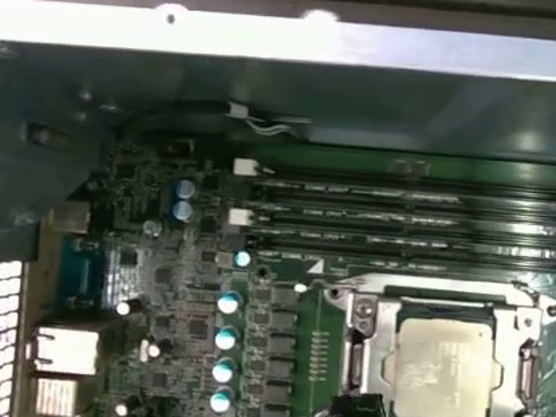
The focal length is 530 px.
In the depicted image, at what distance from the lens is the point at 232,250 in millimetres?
217

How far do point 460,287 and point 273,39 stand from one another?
0.172 metres

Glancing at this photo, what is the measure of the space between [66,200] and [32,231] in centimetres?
1.7

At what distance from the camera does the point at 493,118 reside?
0.538ft

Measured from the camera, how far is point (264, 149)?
9.21 inches

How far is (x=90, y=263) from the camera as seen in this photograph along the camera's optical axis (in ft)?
0.780

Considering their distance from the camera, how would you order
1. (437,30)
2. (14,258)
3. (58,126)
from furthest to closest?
(14,258) > (58,126) > (437,30)

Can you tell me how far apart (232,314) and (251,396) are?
0.120ft

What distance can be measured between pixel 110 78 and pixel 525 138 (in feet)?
0.465

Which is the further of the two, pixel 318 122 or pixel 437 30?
pixel 318 122

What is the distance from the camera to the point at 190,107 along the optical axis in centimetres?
18.3

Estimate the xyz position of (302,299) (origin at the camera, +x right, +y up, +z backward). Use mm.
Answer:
(11, -40, -232)

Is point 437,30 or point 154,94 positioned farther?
point 154,94

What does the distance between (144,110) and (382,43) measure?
4.63 inches

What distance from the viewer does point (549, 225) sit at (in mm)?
220

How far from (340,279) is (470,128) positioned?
0.087 metres

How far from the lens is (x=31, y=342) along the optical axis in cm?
21.0

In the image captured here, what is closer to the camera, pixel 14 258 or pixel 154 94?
pixel 154 94

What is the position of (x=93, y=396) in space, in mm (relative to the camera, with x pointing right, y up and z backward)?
(-77, -79, -228)

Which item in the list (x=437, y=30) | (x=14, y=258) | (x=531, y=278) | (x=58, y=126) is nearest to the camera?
(x=437, y=30)

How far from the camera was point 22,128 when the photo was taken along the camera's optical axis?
14.7cm

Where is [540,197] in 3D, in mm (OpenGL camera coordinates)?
(114, 5, -221)

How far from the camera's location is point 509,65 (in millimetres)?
79
